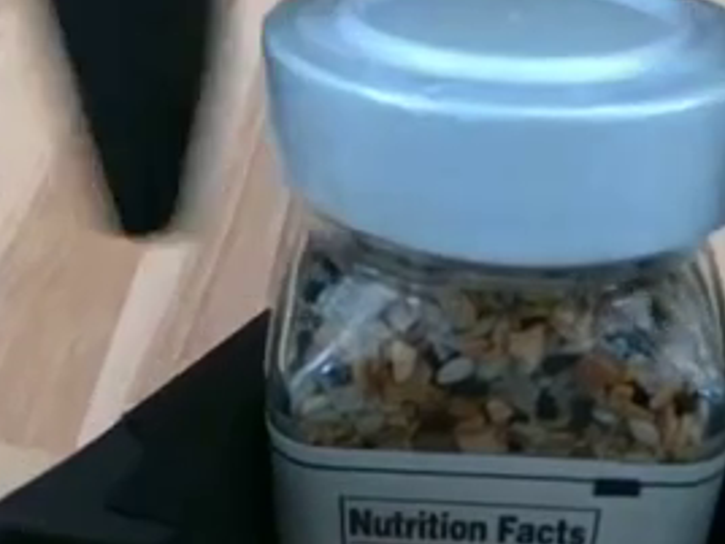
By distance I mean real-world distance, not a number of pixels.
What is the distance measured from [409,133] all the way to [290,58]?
1.3 centimetres

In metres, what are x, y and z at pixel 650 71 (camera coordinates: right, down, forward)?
(0.022, -0.015, 0.066)

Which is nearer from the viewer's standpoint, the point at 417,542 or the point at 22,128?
the point at 417,542

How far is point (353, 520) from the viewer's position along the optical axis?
83 mm

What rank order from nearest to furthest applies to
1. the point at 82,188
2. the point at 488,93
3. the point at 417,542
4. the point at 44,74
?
the point at 488,93 → the point at 417,542 → the point at 82,188 → the point at 44,74

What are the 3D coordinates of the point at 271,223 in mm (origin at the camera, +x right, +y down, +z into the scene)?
(-32, -18, 315)

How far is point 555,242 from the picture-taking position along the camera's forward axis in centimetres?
6.6

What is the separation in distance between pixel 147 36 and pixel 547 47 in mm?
33

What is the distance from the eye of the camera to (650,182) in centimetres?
6.4

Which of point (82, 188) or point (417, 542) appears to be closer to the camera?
point (417, 542)

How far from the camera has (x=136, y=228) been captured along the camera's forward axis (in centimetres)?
7.7

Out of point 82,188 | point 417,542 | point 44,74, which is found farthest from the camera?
point 44,74

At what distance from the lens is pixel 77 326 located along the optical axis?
28.5 centimetres

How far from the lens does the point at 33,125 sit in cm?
33.2

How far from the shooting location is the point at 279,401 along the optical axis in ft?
0.266

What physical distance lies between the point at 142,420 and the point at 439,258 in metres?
0.029

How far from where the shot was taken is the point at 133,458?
7.0 cm

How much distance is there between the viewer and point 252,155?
0.332 metres

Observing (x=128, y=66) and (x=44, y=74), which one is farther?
(x=44, y=74)

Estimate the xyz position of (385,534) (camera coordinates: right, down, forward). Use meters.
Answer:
(0.002, 0.024, 0.084)

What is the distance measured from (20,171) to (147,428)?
0.270m

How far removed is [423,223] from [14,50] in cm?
33.4
